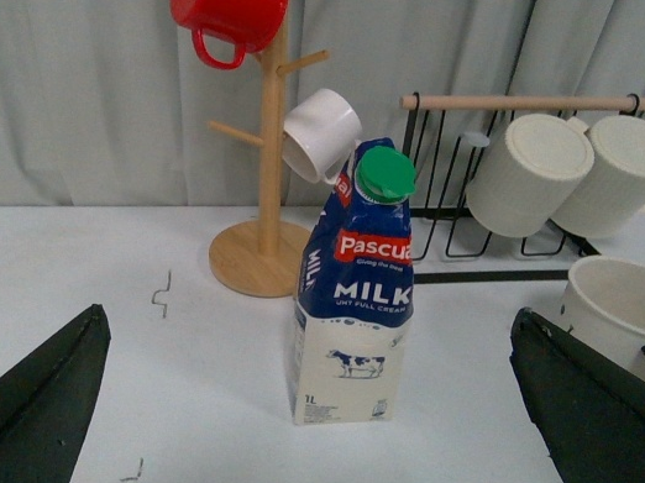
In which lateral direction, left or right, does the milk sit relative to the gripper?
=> From what I can see, right.
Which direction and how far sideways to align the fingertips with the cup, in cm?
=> 29.2 cm to the right.
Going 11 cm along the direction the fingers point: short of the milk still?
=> yes
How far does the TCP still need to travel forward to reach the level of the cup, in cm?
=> About 24.4 cm.
